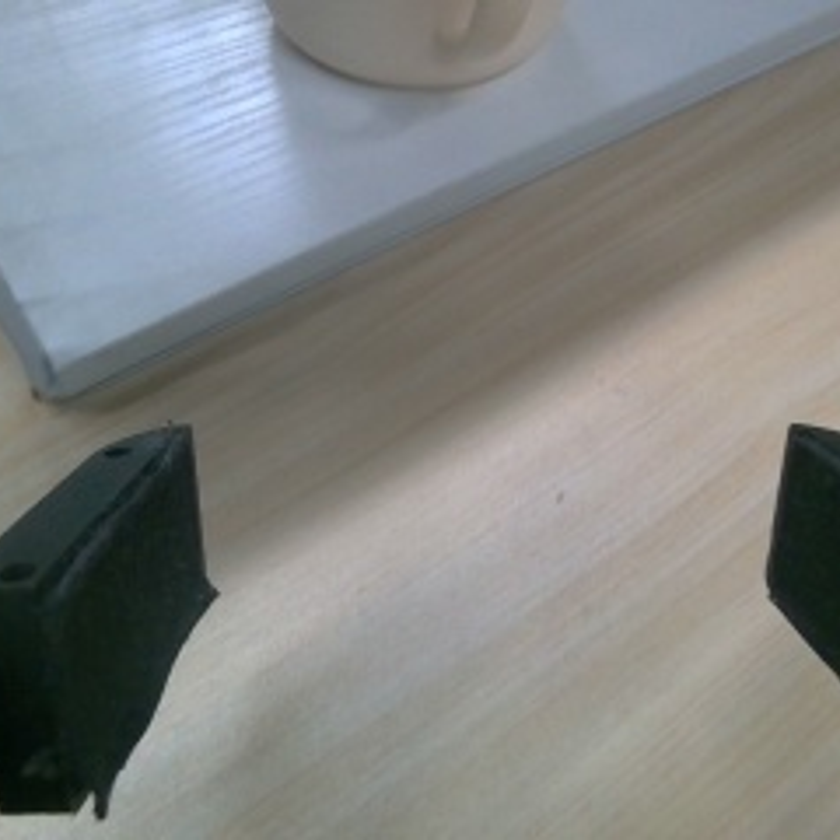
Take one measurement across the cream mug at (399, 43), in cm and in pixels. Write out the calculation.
True size: about 6.7 cm
Opposite edges: (295, 43), (540, 43)
Size in the image = 540 - 295 = 245 px
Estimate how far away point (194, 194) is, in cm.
17.7
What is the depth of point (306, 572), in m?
0.15
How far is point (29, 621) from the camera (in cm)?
6.3
